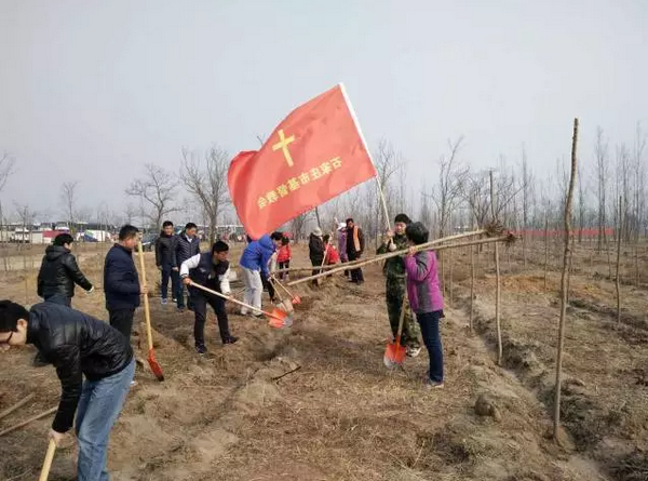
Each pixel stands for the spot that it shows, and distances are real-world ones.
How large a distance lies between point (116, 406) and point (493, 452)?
110 inches

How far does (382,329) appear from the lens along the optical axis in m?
7.99

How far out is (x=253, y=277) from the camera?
8.46 metres

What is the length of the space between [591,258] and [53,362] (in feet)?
68.3

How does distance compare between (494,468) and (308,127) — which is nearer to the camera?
(494,468)

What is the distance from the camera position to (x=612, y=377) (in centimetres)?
548

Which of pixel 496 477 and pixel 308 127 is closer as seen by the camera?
pixel 496 477

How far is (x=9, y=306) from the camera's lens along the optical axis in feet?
7.72

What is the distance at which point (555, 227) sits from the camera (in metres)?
21.9

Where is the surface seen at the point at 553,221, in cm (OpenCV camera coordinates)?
(1262, -107, 2611)

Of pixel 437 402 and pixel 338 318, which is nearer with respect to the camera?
pixel 437 402

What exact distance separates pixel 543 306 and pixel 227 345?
22.6 ft

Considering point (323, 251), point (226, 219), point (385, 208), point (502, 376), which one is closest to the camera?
point (385, 208)

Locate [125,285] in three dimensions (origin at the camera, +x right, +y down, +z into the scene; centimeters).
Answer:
(-212, 48, 507)

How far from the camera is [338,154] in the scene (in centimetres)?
487

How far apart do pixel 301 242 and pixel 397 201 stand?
21514 millimetres

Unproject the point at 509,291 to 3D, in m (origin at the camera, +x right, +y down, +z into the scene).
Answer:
(4.67, 1.28, 11.97)

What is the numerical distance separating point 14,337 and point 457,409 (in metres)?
3.83

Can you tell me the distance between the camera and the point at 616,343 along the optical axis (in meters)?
7.00

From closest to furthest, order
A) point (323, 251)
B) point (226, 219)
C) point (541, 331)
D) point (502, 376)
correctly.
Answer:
point (502, 376) < point (541, 331) < point (323, 251) < point (226, 219)

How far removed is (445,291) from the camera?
510 inches

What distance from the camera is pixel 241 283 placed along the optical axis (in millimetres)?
13180

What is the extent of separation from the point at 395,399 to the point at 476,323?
4446 mm
